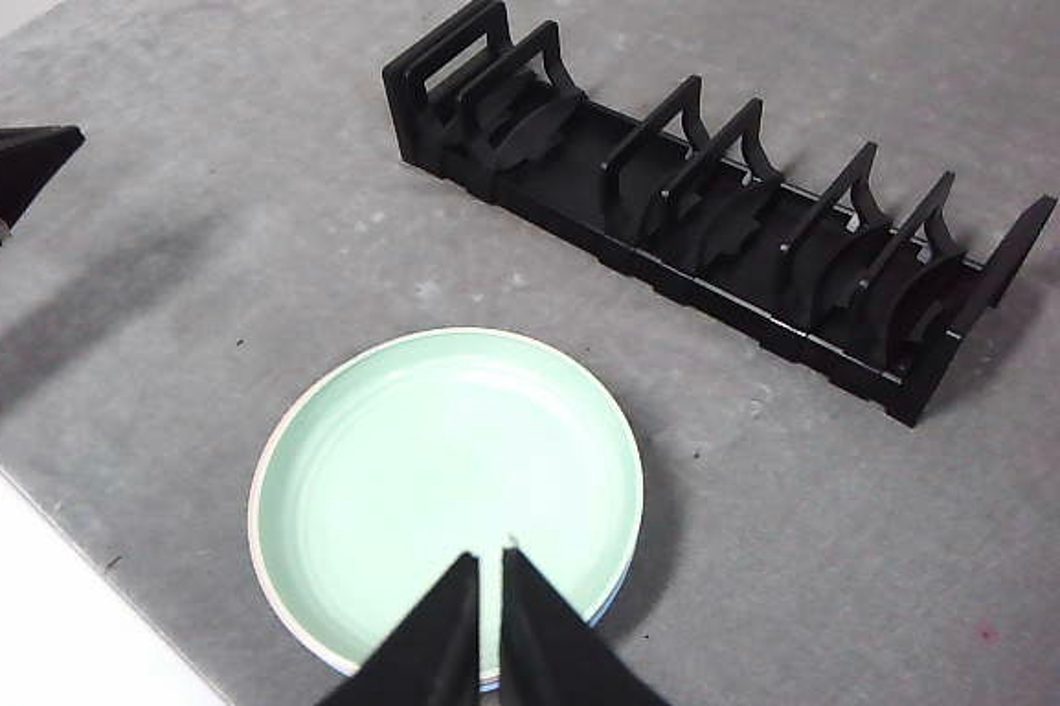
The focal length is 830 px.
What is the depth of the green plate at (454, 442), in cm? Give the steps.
Actual span ≈ 20.1 cm
Edge pixels: (252, 486), (638, 522)
Apparent span = √((638 − 252)² + (522 − 486)²) = 388 px
Distance from the camera = focal length × actual span ÷ apparent span = 830 × 20.1 ÷ 388 = 43.0 cm
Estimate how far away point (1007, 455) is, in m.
0.443
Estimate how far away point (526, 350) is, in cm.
47.5
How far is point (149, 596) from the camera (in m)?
0.449
